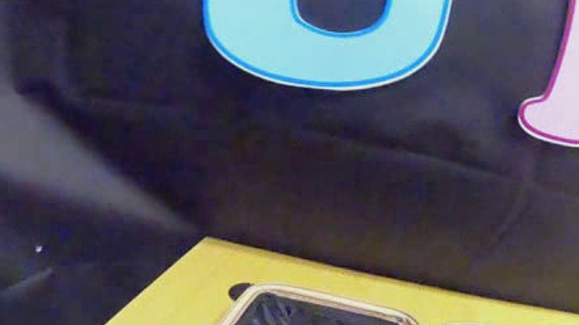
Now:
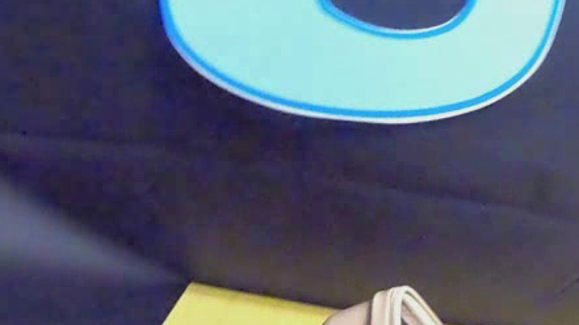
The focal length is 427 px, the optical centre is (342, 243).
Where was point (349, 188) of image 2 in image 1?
[316, 140]
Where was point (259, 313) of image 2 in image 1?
[251, 263]
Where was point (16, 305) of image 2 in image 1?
[62, 240]
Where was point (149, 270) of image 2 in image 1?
[176, 222]
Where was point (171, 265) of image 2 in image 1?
[194, 220]
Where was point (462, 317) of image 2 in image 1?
[426, 276]
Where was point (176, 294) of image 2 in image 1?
[191, 245]
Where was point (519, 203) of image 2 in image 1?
[439, 153]
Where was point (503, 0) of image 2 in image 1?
[408, 8]
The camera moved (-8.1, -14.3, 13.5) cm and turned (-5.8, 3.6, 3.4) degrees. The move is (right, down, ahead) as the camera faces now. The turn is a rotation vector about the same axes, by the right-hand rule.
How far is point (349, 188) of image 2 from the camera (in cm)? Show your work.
In image 1: (316, 140)
Lens distortion: too large to triangulate
Depth ≈ 37.1 cm
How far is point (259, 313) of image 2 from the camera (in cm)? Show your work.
In image 1: (251, 263)
Lens distortion: too large to triangulate
Depth ≈ 57.9 cm
